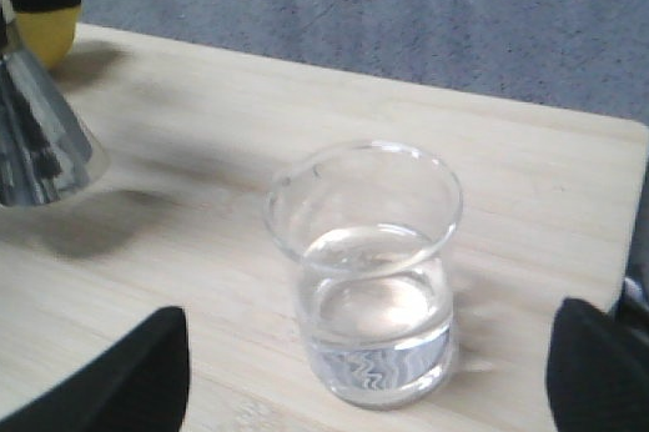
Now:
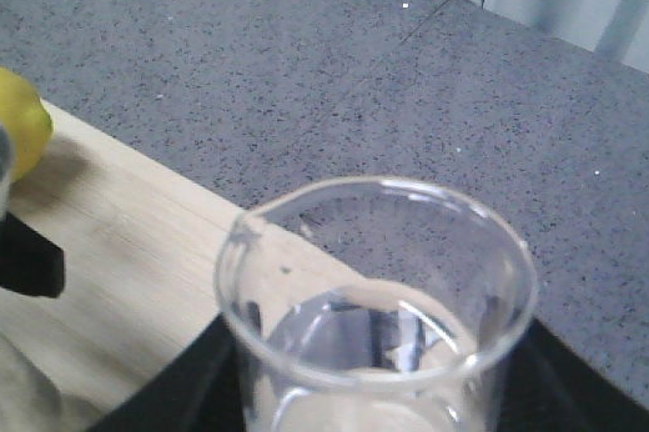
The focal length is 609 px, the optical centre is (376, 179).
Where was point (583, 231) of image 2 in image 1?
[610, 32]
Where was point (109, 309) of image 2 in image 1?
[153, 135]
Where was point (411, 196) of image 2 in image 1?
moved
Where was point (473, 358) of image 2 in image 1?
moved
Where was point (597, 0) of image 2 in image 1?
out of view
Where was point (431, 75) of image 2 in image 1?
out of view
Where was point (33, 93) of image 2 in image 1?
out of view
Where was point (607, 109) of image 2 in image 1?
out of view
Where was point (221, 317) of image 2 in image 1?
on the gripper
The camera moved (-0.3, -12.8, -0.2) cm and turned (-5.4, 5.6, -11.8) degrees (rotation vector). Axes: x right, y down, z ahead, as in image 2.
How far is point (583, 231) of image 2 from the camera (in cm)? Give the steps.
Match in image 1: (610, 32)
Lens distortion: small
Corrected for the turn = (610, 32) rotated by (5.4, -5.6, 11.8) degrees = (579, 21)
Shift in y = 21 − 231 = -210 px
Pixels from centre = 21 − 179 = -158 px
Depth = (focal length × move down − pixels from centre × move ahead) ÷ shift = (609 × (-12.8) − (-158) × (-0.2)) ÷ (-210) = (-7795.2 − 31.6) ÷ (-210) = -7826.8 ÷ (-210) = 37.3 cm
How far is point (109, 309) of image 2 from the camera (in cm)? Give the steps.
Match in image 1: (153, 135)
Lens distortion: small
Corrected for the turn = (153, 135) rotated by (5.4, -5.6, 11.8) degrees = (100, 20)
Shift in y = 20 − 309 = -289 px
Pixels from centre = 20 − 179 = -159 px
Depth = (focal length × move down − pixels from centre × move ahead) ÷ shift = (609 × (-12.8) − (-159) × (-0.2)) ÷ (-289) = (-7795.2 − 31.8) ÷ (-289) = -7827 ÷ (-289) = 27.1 cm
